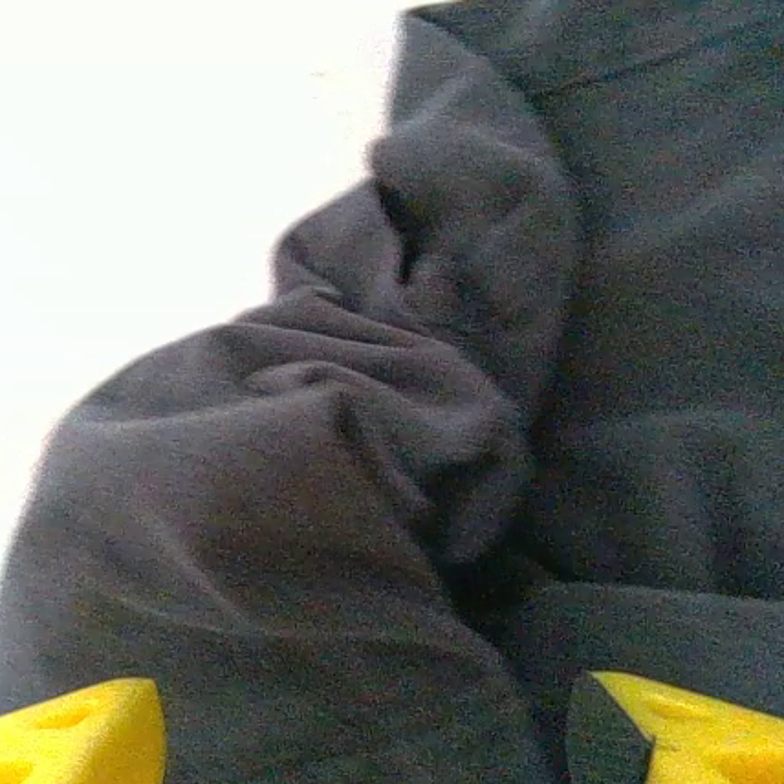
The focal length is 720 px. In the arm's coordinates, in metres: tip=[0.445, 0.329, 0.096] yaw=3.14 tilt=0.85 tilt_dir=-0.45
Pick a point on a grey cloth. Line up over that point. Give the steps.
Grey cloth: pixel (612, 334)
Spot straight below the gripper: (484, 654)
Gap right in the image: about -0.006 m (measured in the arm's xy plane; from this camera angle, the point appears right of the landing spot)
Gap up in the image: about 0.049 m
Image right, in the arm's axes = (cos(yaw), sin(yaw)) = (cos(3.14), sin(3.14)) = (-1.000, 0.002)
Image up, in the arm's axes = (-sin(yaw), cos(yaw)) = (-0.002, -1.000)
Move = gap right * image right + gap up * image up = -0.006 * (-1.000, 0.002) + 0.049 * (-0.002, -1.000) = (0.006, -0.049) m
Target = tip + move = (0.445, 0.329) + (0.006, -0.049) = (0.451, 0.280) m
Length of the move = sqrt(0.006^2 + (-0.049)^2) = 0.049 m
Already lined up (within 0.02 m)? 0.049 >= 0.02, so no
